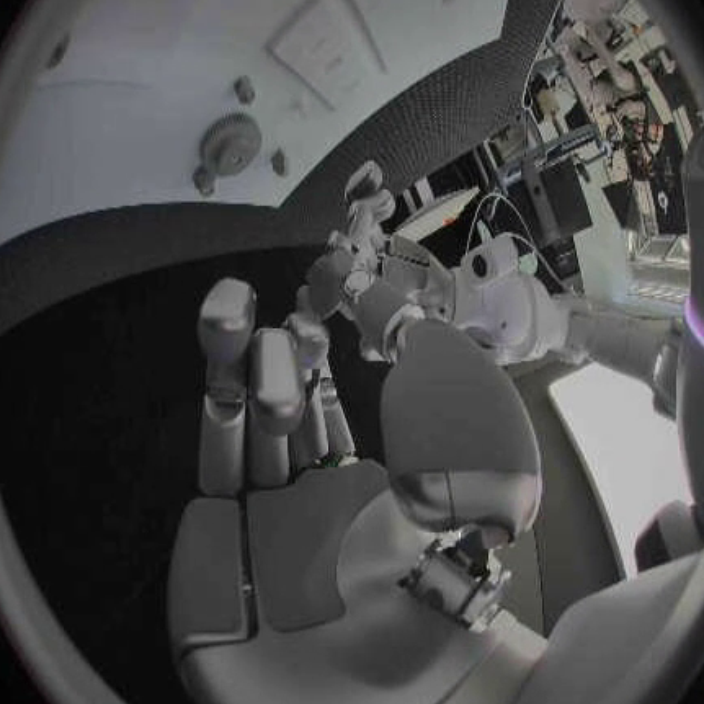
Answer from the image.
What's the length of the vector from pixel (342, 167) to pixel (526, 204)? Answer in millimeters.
I get 1172 mm.
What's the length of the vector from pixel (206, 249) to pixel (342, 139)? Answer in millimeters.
I get 252 mm.
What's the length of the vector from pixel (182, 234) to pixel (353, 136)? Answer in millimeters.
I get 259 mm.
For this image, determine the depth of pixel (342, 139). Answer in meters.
The depth is 0.243 m.
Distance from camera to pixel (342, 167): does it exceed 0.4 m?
No.
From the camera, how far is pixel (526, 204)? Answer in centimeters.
Somewhere near 85.3 cm.
